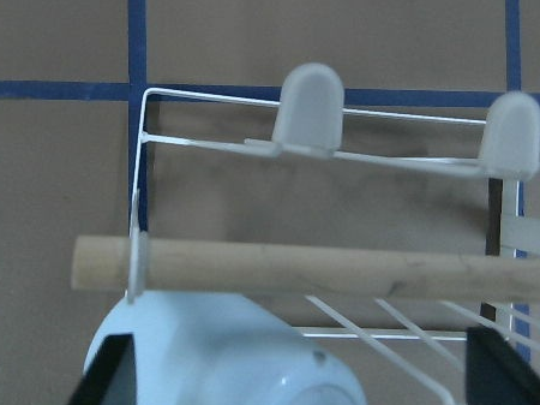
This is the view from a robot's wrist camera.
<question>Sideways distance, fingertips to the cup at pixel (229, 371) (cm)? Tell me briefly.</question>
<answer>Maybe 2.0 cm left.</answer>
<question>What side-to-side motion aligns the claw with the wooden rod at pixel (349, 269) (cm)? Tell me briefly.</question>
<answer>Approximately 1.3 cm right.</answer>
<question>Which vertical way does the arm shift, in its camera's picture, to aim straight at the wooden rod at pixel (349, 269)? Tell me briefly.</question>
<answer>Direction: up.</answer>
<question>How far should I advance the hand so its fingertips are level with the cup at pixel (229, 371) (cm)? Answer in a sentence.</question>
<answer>It's 1.6 cm.</answer>
